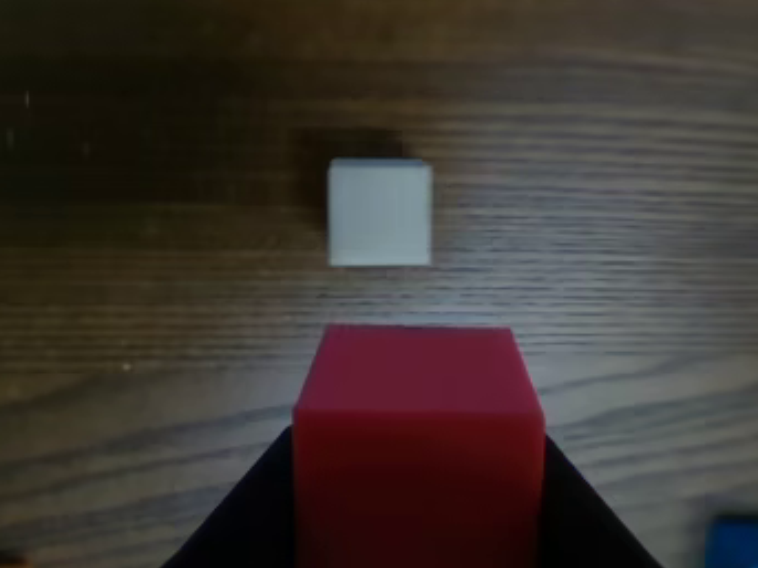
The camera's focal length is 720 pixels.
### If both were the same real size, which would look smaller in the photo: the white cube near (376, 215) or the red cube near (420, 438)?
(1) the white cube
(2) the red cube
1

### Assuming the red cube near (420, 438) and the white cube near (376, 215) were identical in real size, which would cover fewer pixels, the red cube near (420, 438) or the white cube near (376, 215)?
(1) the white cube
(2) the red cube
1

### Starting a slow upward pan at the bottom of the picture, which would a viewer see before the other: the white cube near (376, 215) or the red cube near (420, 438)?
(1) the red cube
(2) the white cube
1

### If a gradient fades the image to black at its bottom edge, which of the red cube near (420, 438) or the white cube near (376, 215) would be dimmed more?
(1) the red cube
(2) the white cube
1

